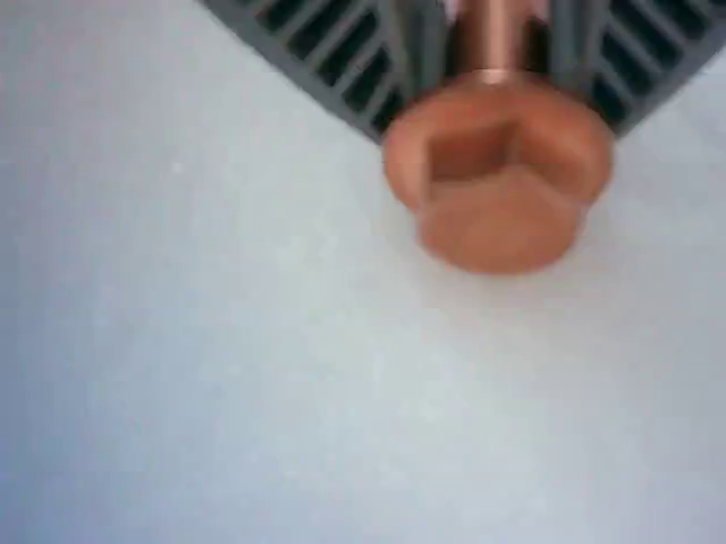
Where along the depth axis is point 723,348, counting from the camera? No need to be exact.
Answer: Around 0.15 m
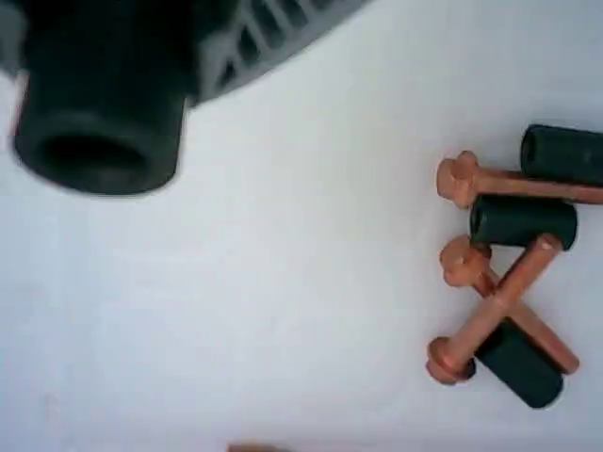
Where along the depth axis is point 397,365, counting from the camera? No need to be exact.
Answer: Around 0.28 m
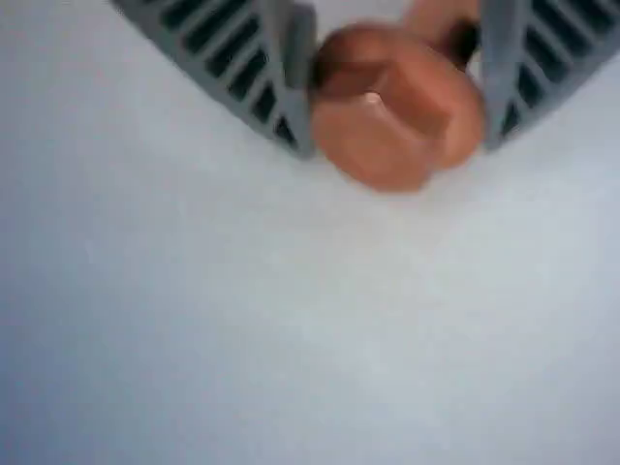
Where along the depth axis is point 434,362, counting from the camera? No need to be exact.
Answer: Around 0.15 m
